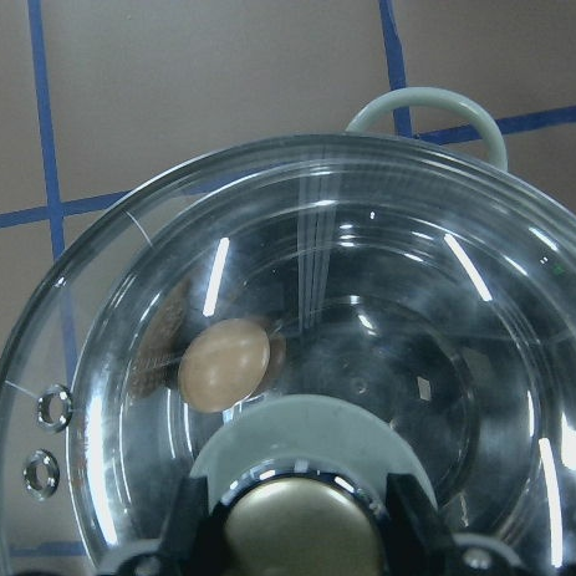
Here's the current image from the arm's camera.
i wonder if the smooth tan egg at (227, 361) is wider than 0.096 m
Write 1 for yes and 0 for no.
0
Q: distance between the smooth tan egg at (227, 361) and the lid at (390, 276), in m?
0.095 m.
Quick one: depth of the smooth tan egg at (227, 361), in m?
0.301 m.
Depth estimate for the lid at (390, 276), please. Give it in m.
0.267 m.
